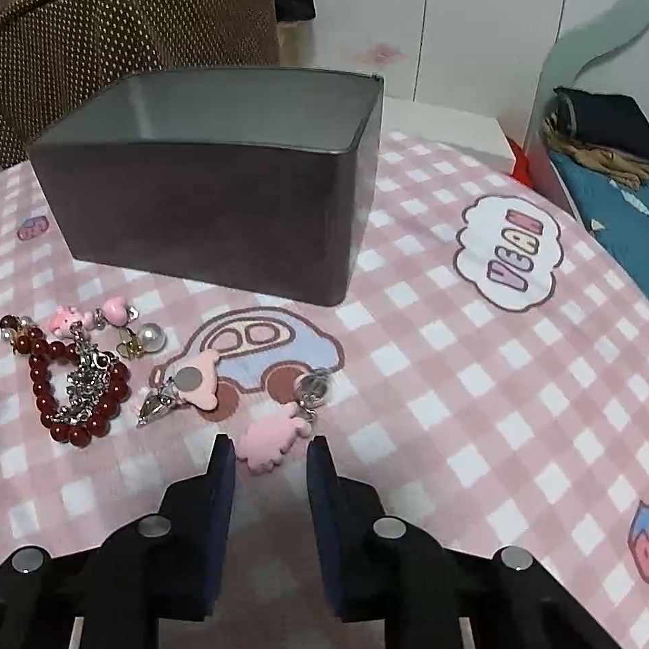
Q: Between the pearl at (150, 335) and the image centre, which has the smaller pixel x-coordinate, the object or the centre?
(1) the object
(2) the centre
A: 1
Q: Splitting the photo down the middle, which half would be wrong to throw away if the pearl is needed, left or right?
(1) left
(2) right
A: 1
